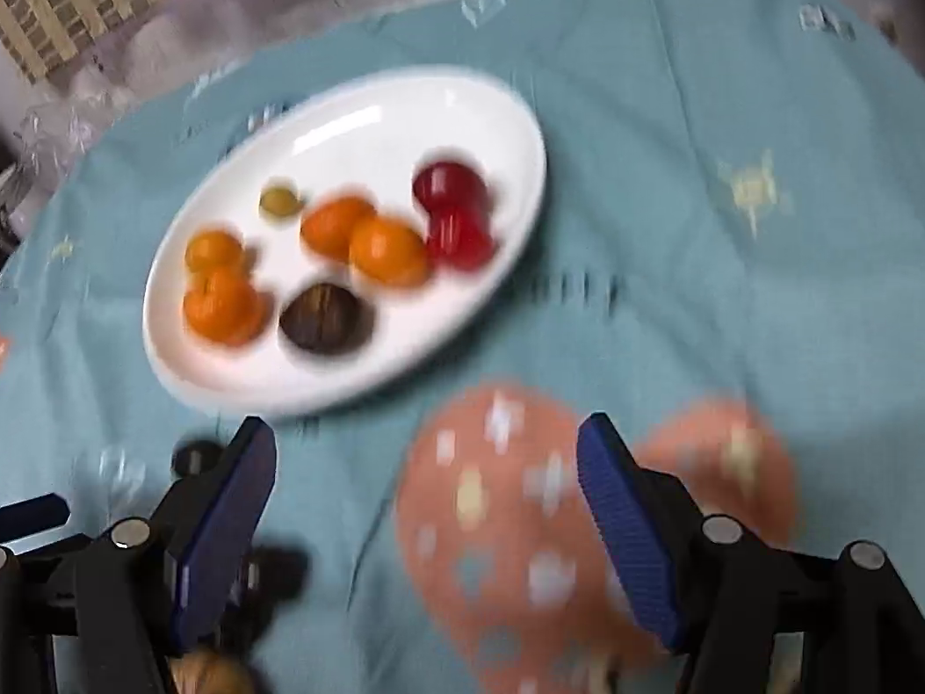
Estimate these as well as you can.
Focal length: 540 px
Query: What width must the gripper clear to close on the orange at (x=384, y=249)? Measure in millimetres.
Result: Something like 42 millimetres.
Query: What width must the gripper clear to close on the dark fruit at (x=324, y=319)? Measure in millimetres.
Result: Something like 38 millimetres.
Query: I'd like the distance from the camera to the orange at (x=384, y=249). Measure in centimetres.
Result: Roughly 24.9 centimetres from the viewpoint.
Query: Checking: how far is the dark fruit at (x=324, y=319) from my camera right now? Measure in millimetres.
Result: Around 244 millimetres.
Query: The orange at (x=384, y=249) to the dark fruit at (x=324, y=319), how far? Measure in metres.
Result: It comes to 0.043 metres.
